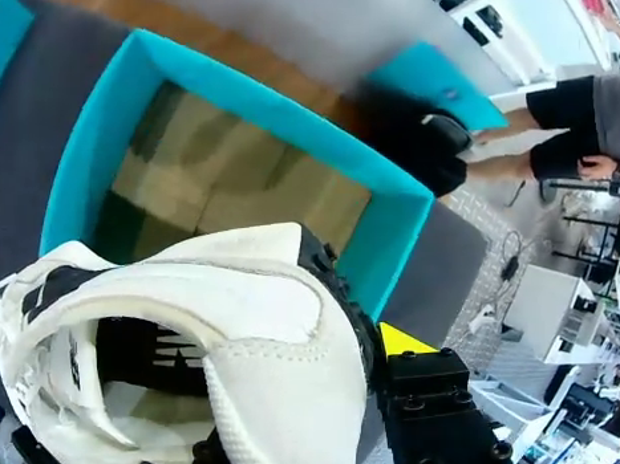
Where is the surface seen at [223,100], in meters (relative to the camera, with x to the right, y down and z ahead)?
(-0.108, -0.155, 0.298)

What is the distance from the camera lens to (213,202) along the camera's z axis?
1.171 feet

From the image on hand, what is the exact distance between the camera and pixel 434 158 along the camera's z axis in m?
0.912

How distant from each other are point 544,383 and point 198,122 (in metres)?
4.668

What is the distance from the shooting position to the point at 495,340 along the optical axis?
69.20 inches

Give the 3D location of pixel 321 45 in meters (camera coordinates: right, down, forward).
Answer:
(0.018, -0.647, 0.820)

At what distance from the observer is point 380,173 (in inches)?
11.87

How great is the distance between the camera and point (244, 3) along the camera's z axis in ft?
2.331

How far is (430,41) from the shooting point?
1.866ft

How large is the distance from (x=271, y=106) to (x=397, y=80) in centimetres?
77.5

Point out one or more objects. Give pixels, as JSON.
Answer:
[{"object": "shoe", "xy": [215, 362]}]

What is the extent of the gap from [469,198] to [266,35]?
1375mm

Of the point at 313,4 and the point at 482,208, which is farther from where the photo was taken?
the point at 482,208

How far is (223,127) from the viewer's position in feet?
1.117

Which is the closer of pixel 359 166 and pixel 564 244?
pixel 359 166

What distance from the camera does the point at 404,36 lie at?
0.603 m

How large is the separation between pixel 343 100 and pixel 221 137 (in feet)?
3.052

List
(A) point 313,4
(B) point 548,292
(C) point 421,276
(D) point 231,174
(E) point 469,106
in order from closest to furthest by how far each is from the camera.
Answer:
1. (D) point 231,174
2. (C) point 421,276
3. (A) point 313,4
4. (E) point 469,106
5. (B) point 548,292
